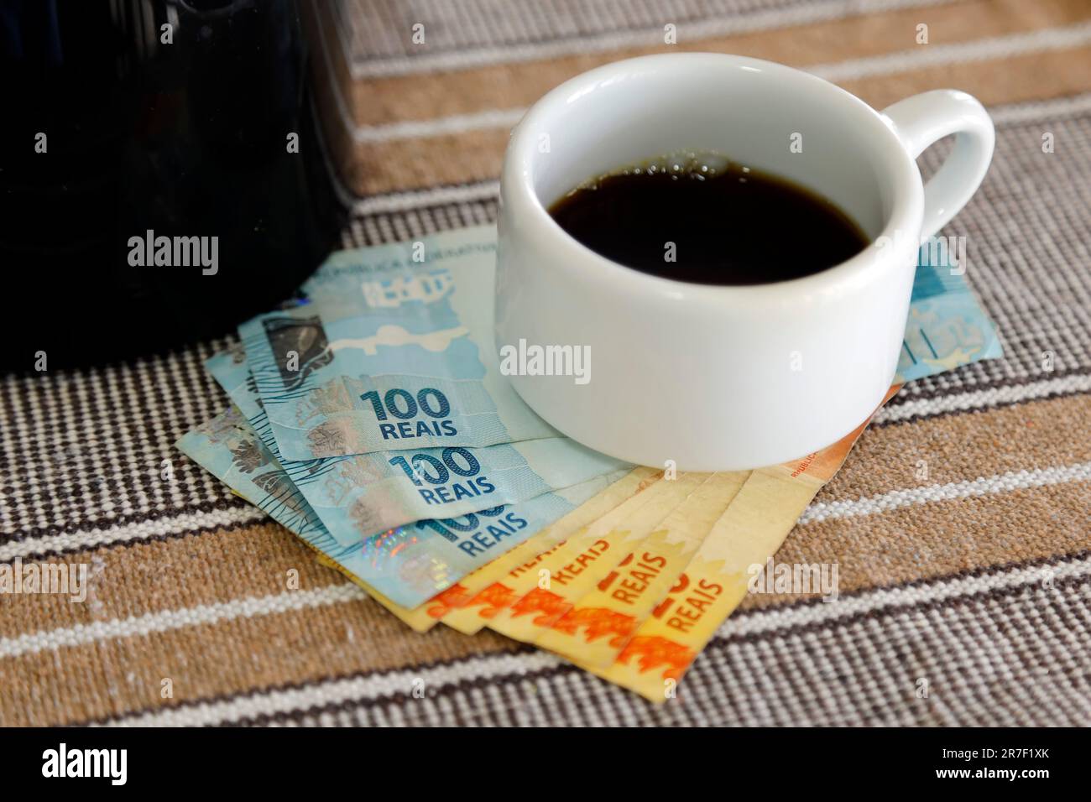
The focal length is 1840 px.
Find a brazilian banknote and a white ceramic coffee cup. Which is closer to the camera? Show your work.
Brazilian banknote: at (447, 362), depth ≈ 37.1 cm
White ceramic coffee cup: at (722, 333), depth ≈ 31.9 cm
Compare the depths: 31.9 < 37.1
Closer: white ceramic coffee cup
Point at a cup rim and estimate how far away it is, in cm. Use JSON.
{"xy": [680, 289], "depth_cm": 31.6}
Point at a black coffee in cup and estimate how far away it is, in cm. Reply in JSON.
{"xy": [708, 221], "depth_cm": 36.6}
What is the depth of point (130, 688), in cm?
31.6
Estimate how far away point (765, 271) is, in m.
0.35
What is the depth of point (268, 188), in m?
0.36
